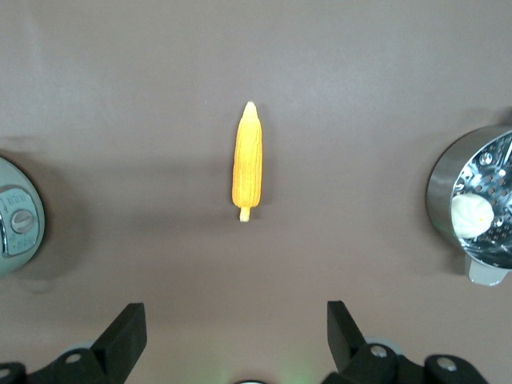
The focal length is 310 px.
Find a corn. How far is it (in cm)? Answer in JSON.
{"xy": [246, 192], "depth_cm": 53.3}
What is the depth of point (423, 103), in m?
0.527
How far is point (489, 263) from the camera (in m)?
0.528
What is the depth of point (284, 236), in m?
0.595
